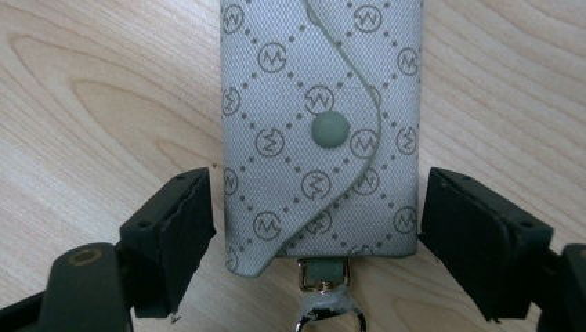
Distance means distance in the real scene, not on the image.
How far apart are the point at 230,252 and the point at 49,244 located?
81 mm

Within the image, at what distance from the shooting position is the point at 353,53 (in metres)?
0.089

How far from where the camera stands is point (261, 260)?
0.301 feet

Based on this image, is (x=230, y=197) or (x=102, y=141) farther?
(x=102, y=141)

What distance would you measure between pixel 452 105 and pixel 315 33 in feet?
0.199

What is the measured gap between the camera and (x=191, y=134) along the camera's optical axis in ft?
0.372

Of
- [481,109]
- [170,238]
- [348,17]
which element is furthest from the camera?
[481,109]

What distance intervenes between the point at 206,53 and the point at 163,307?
0.282 feet

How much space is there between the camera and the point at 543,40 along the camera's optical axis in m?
0.108

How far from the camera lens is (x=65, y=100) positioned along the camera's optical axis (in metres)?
0.114

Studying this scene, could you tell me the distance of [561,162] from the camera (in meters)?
0.110

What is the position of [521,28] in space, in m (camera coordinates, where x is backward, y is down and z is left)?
(-0.107, -0.049, -0.083)

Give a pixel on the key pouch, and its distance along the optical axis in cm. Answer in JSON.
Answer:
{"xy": [321, 130], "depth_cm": 8.8}

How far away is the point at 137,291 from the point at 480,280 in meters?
0.076

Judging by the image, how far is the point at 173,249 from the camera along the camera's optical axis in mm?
69

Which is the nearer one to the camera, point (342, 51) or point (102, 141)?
point (342, 51)

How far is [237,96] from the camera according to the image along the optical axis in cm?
9.0

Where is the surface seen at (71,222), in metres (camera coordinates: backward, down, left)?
(-0.117, 0.022, 0.087)
